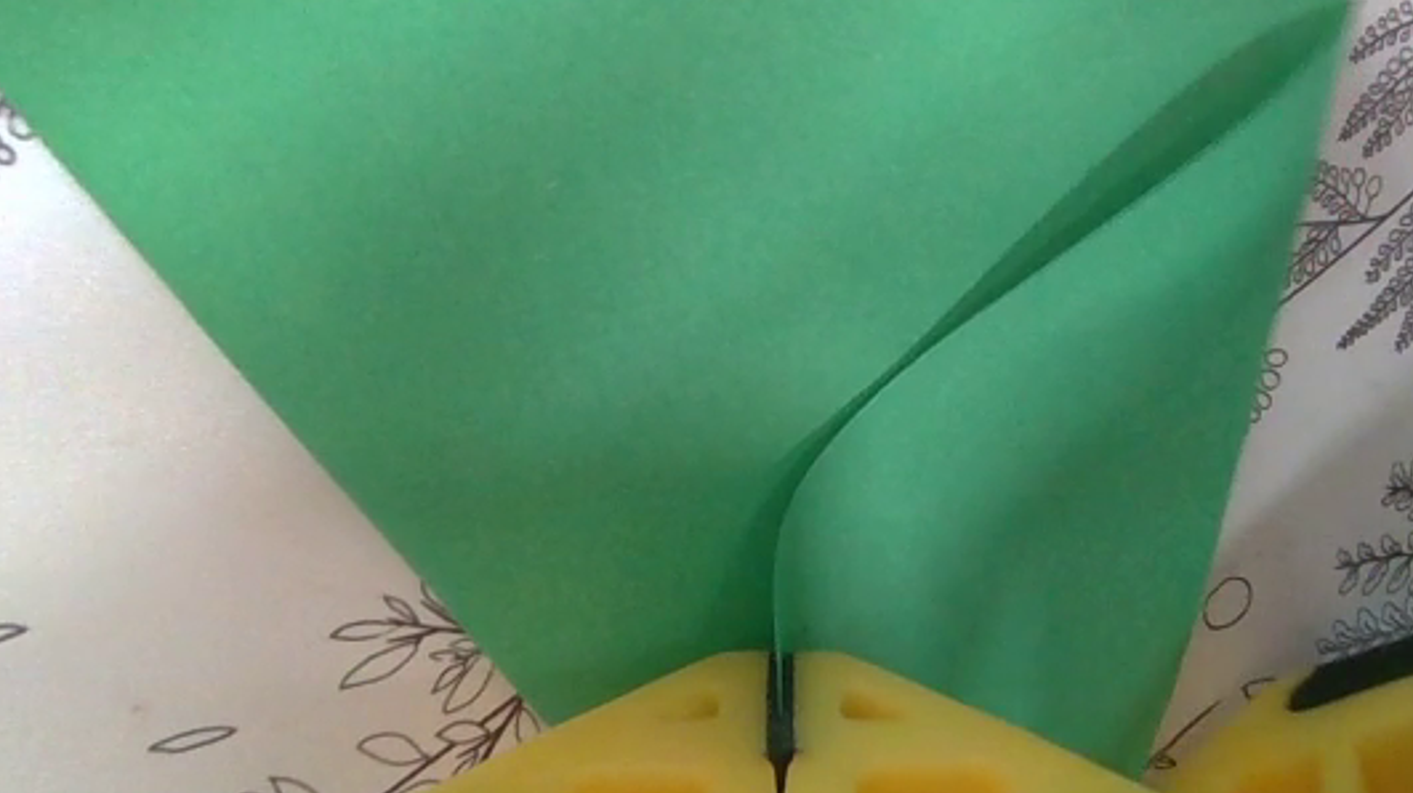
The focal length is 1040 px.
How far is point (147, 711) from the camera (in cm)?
7.9
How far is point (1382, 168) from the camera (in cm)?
10.7
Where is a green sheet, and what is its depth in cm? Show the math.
Location: (725, 134)
Opposite edges: (118, 224), (1289, 224)
Size in the image = 1289 - 118 = 1171 px
Physical size: about 10.3 cm
Distance = focal length * physical size / size in the image = 1040 * 10.3 / 1171 = 9.1 cm
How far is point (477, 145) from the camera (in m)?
0.080
